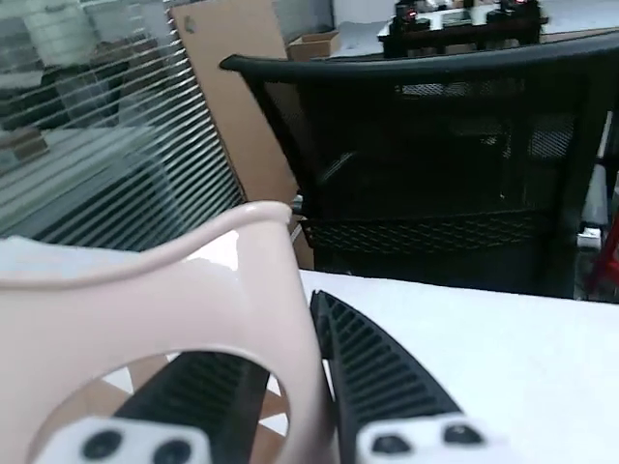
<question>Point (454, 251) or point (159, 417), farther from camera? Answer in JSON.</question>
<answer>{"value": "point (454, 251)"}</answer>
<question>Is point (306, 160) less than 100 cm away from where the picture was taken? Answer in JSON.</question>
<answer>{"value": true}</answer>
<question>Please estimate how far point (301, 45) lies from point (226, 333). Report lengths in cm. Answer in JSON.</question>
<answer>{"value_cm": 169}</answer>
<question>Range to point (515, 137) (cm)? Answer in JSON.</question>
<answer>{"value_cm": 53}</answer>
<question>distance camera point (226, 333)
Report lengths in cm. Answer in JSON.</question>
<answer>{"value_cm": 11}</answer>
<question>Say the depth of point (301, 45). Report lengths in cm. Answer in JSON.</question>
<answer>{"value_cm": 163}</answer>
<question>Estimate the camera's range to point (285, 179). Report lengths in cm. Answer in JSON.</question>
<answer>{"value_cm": 149}</answer>
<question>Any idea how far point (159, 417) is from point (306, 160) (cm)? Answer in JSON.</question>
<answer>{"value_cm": 63}</answer>
